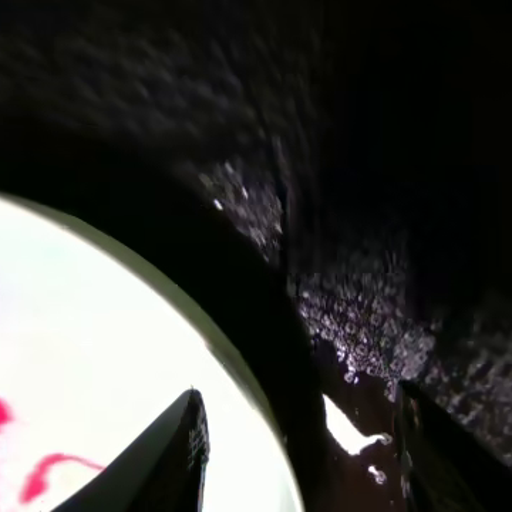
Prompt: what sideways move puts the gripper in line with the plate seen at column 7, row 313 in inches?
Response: Left 3.1 in

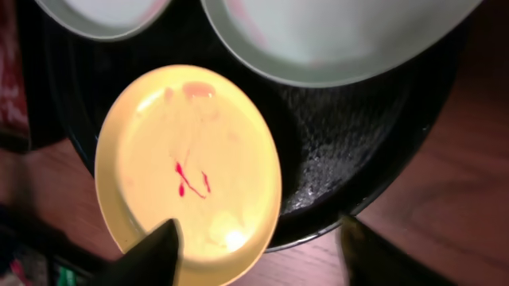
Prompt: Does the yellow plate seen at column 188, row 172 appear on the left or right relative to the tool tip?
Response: Left

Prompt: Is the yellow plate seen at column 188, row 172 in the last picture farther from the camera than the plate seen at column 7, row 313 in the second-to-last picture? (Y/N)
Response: Y

